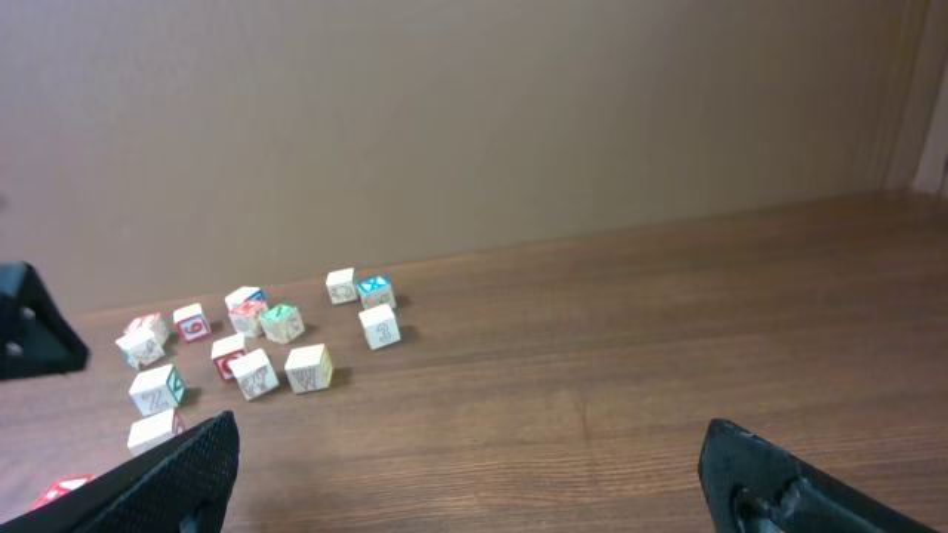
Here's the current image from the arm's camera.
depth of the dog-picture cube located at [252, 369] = 417 millimetres
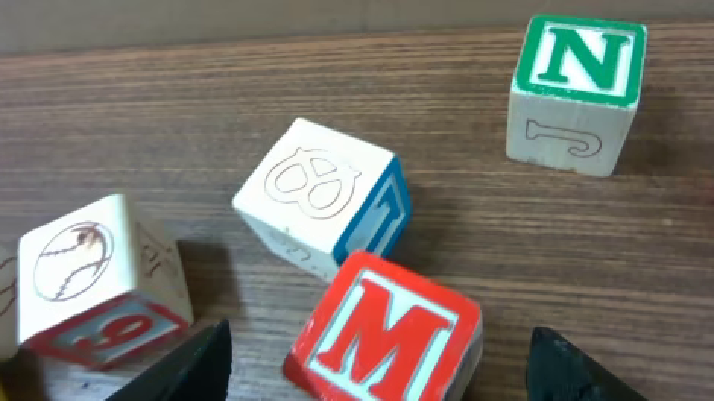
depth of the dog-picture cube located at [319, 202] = 113 millimetres
